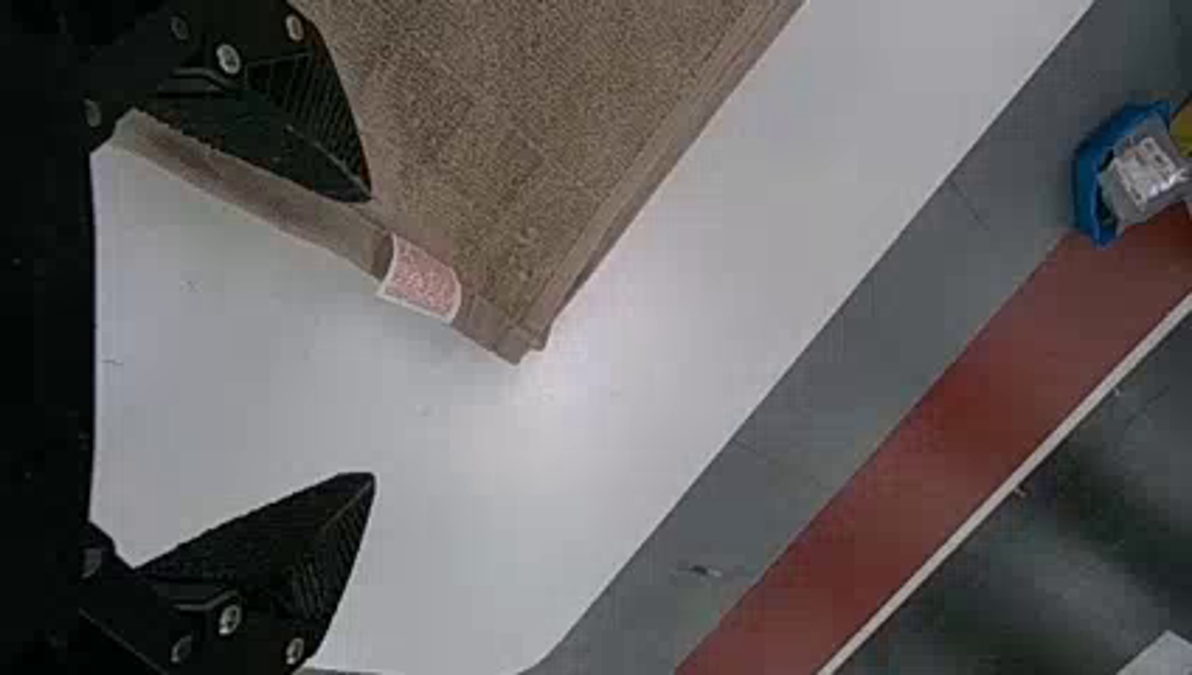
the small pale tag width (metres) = 0.019
